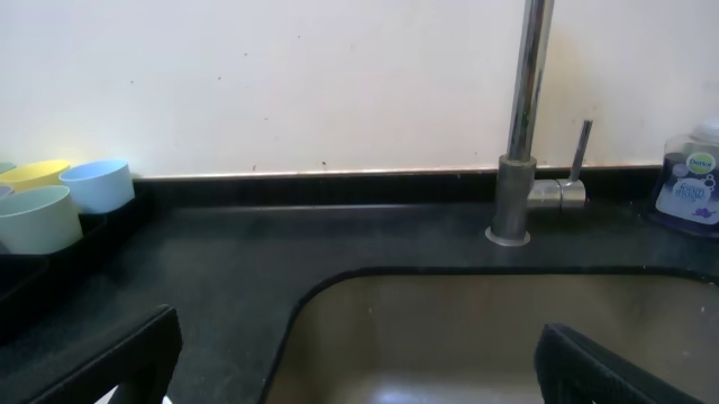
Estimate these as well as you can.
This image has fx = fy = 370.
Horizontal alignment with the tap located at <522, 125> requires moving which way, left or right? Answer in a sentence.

Horizontally, the tap located at <522, 125> is offset from the gripper to the right.

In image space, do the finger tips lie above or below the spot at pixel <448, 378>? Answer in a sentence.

In the 2D image, the finger tips are above the spot at pixel <448, 378>.

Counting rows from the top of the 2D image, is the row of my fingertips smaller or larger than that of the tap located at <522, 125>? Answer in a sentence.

The row number is larger for the fingertips.

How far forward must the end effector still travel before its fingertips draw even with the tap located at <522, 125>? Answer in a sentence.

Measured along the approach axis, the fingertips are short of the tap located at <522, 125> by 11.0 inches.

